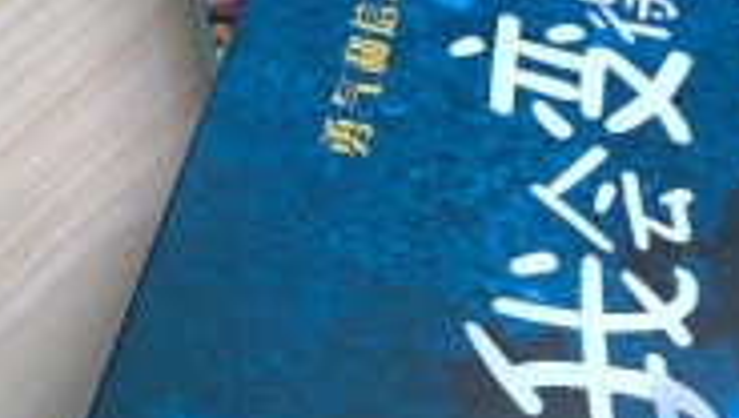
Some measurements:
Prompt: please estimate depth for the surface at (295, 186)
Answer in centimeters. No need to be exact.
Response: Its depth is about 13 centimeters.

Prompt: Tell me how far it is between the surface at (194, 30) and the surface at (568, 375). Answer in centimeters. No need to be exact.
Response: Approximately 12 centimeters.

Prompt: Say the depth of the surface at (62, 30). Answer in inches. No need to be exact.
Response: It's roughly 7 inches from the lens.

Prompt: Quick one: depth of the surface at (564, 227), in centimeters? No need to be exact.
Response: 13 centimeters from the camera.

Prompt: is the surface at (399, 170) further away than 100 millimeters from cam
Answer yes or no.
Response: yes

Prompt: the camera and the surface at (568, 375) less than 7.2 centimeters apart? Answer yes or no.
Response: no

